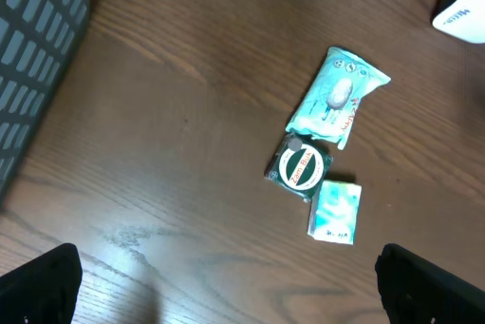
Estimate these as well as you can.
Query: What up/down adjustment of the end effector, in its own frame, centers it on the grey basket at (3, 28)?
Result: Up: 0.057 meters.
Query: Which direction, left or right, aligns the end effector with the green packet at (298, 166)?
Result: Right.
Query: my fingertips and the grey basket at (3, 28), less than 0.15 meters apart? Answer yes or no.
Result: No.
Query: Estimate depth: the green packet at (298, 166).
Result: Approx. 0.377 meters.
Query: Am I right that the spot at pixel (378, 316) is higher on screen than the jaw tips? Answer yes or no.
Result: No.
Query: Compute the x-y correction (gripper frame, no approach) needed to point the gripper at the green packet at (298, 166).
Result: Right: 0.088 meters, then down: 0.108 meters.
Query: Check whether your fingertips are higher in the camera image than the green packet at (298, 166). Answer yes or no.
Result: No.
